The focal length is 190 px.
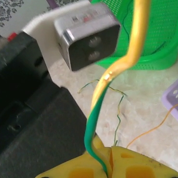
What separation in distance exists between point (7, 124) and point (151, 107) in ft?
1.08

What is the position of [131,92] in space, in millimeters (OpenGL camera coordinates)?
(99, -8, -432)

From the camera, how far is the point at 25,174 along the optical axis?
92mm

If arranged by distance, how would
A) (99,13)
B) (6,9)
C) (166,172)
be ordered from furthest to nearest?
1. (6,9)
2. (99,13)
3. (166,172)

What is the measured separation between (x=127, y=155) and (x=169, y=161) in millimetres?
291

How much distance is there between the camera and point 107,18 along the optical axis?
0.410 feet

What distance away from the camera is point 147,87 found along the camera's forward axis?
1.354ft

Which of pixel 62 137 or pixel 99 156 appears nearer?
pixel 99 156

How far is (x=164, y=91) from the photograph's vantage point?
0.972 feet

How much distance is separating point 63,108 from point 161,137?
29.9 cm

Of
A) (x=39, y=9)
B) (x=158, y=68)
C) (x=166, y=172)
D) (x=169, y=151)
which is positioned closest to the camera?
(x=166, y=172)

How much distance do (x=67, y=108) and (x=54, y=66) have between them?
0.58m

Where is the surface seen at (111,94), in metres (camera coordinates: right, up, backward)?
(0.056, -0.013, -0.465)

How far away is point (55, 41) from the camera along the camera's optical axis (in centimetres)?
13.9

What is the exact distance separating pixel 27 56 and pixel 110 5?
20.31 inches

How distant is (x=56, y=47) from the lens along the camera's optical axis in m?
0.14

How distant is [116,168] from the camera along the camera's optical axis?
0.07 meters

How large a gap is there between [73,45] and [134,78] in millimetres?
345

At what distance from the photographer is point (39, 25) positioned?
4.83 inches

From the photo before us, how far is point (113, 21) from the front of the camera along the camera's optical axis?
12.4cm

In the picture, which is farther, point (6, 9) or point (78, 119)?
point (6, 9)

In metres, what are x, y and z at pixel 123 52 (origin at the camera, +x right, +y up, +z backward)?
(0.092, 0.096, -0.496)

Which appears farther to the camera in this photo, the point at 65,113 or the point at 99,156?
the point at 65,113
